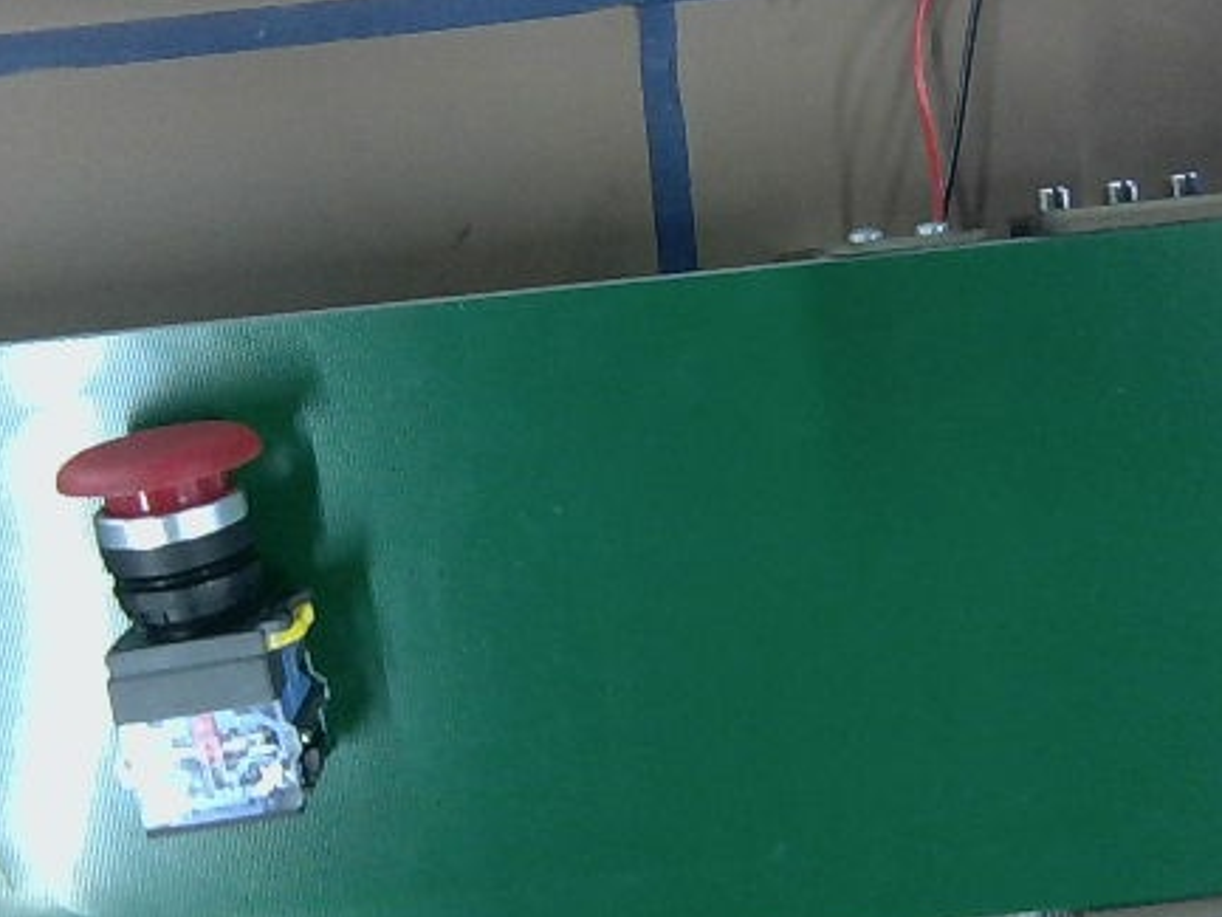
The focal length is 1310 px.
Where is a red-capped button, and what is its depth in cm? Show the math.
Location: (150, 472)
Edges: (153, 431), (167, 511)
Size in the image = √((167 − 153)² + (511 − 431)²) = 81 px
Actual size ≈ 1.7 cm
Distance from the camera = focal length × actual size / size in the image = 1310 × 1.7 / 81 = 27.5 cm
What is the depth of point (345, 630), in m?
0.285
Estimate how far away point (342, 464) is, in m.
0.279
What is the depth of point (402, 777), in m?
0.289
